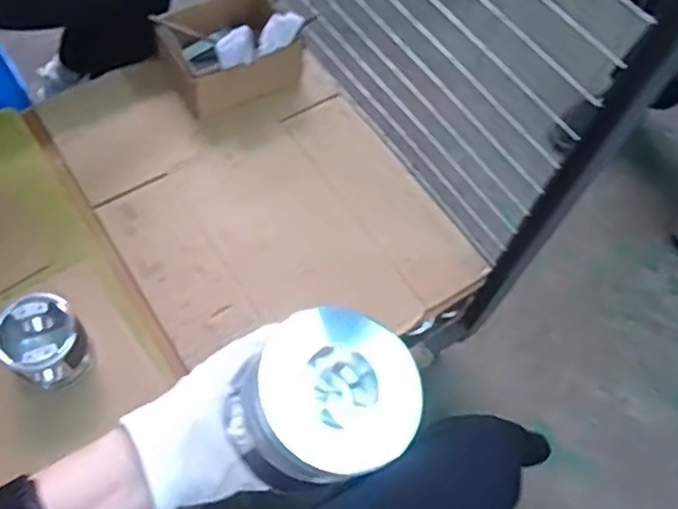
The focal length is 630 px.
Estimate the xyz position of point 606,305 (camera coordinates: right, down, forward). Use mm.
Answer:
(555, 107, 1341)

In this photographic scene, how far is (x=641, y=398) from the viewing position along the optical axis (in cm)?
122.1

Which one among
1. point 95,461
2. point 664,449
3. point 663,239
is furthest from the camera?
point 663,239

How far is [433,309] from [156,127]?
1.701 feet

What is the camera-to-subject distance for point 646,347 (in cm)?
127.7

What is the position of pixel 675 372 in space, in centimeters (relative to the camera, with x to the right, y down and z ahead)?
(64.8, 22.9, 124.2)

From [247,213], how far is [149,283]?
18.0 centimetres

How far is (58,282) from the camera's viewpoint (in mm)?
871

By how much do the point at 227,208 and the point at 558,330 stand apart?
70.4 cm

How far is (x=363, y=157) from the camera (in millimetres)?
993

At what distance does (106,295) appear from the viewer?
867mm

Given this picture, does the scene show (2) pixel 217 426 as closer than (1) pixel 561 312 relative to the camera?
Yes

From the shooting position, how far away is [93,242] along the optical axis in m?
0.900

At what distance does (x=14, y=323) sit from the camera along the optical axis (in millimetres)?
744

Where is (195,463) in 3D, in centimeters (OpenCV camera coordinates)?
(-9.0, 13.0, 38.4)

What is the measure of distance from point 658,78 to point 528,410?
0.813m

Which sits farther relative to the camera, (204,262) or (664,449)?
(664,449)

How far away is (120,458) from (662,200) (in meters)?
1.410

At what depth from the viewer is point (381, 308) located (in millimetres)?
904

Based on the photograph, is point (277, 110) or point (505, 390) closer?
point (277, 110)

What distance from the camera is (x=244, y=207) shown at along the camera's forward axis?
3.142 feet

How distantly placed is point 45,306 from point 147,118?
1.250ft

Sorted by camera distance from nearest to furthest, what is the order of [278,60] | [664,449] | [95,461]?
[95,461], [278,60], [664,449]
